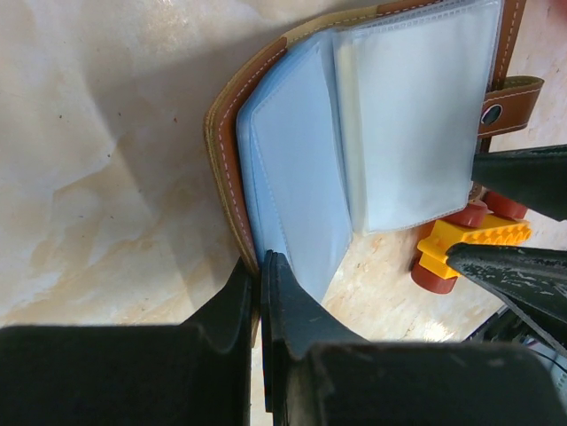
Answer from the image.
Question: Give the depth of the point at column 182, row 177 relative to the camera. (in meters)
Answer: It's about 0.133m away.

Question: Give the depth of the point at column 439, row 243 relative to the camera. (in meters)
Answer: It's about 0.233m away.

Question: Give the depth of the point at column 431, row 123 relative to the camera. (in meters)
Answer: It's about 0.157m away.

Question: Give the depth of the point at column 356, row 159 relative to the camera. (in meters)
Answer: It's about 0.159m away.

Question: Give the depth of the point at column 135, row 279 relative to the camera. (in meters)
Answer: It's about 0.138m away.

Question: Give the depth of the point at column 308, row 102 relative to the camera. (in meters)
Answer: It's about 0.128m away.

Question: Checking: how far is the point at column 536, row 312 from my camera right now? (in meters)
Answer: It's roughly 0.169m from the lens.

